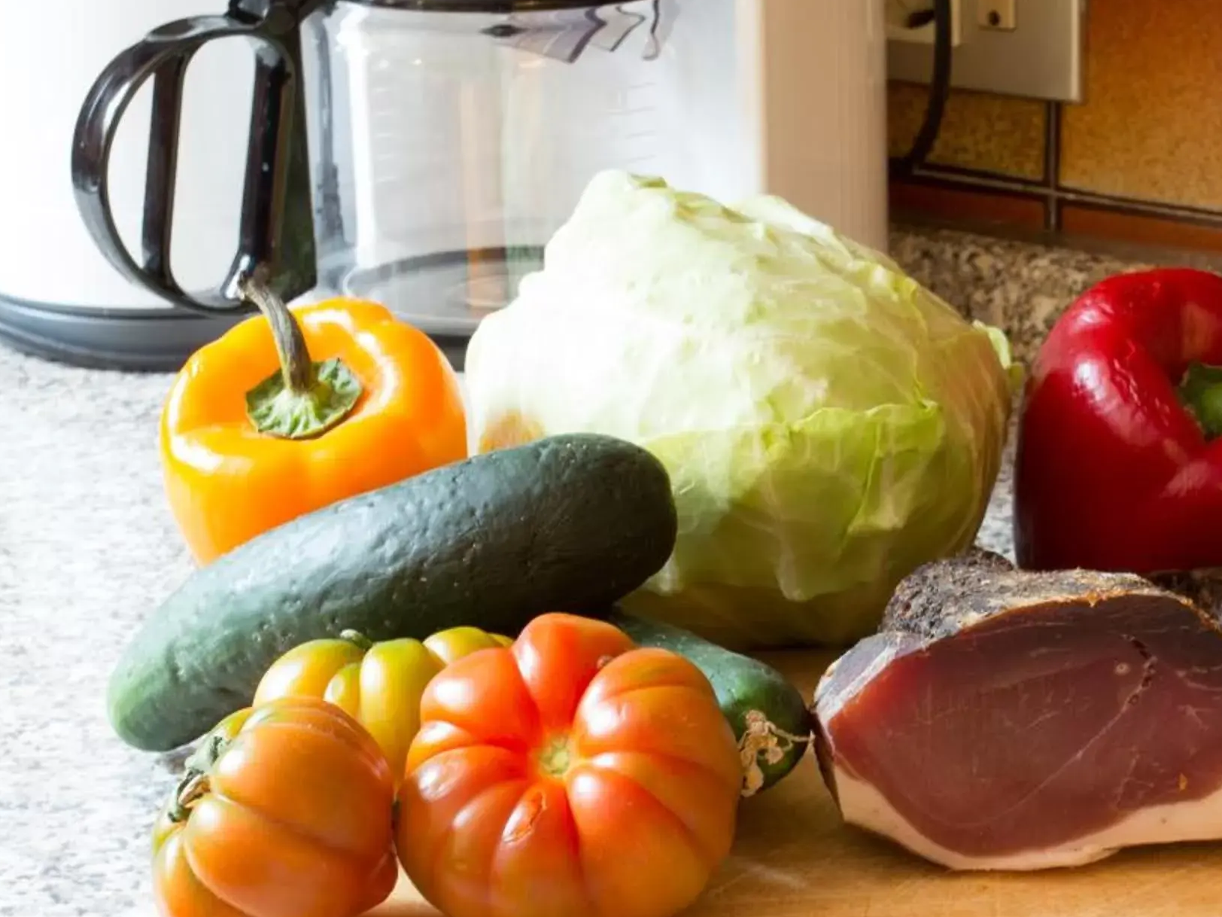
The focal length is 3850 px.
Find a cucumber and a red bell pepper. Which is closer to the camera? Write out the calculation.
Cucumber: at (399, 574), depth ≈ 101.9 cm
Red bell pepper: at (1192, 437), depth ≈ 112.2 cm
Depths: 101.9 < 112.2
Closer to the camera: cucumber
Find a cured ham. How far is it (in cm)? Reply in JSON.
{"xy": [1169, 710], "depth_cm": 97.1}
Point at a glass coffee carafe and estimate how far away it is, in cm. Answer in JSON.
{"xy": [427, 126], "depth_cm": 134.3}
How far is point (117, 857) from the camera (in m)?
1.01
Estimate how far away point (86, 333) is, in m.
1.39
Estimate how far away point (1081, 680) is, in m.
0.97
